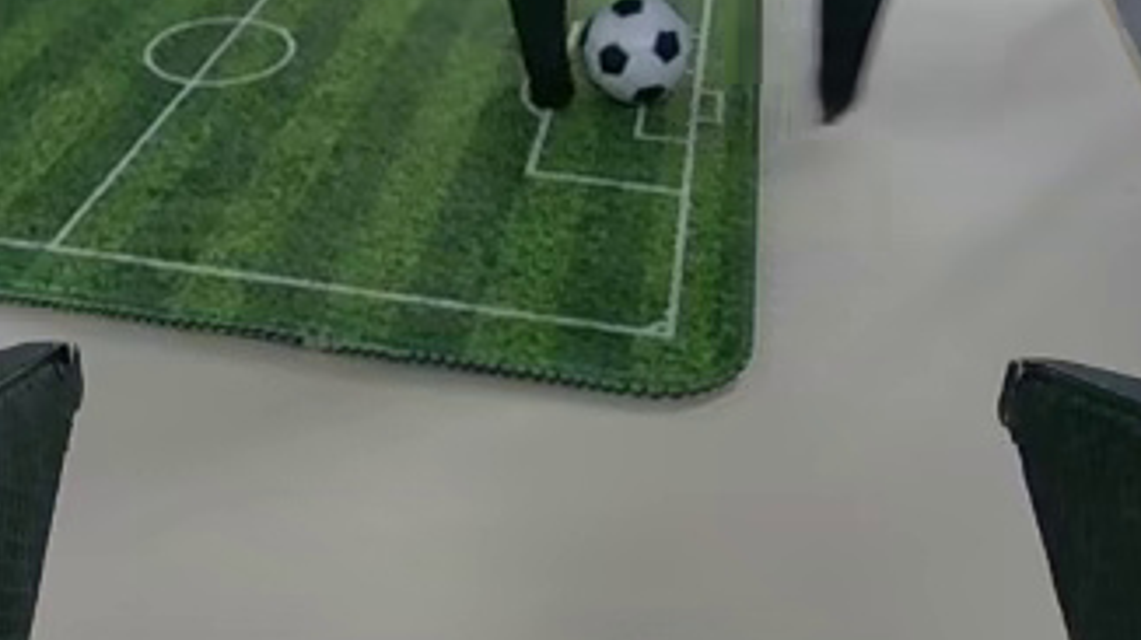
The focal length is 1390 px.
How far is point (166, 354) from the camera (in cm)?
21.7
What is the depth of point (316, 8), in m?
0.335
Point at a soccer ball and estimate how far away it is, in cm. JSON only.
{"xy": [635, 36], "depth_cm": 28.9}
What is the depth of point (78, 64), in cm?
30.4
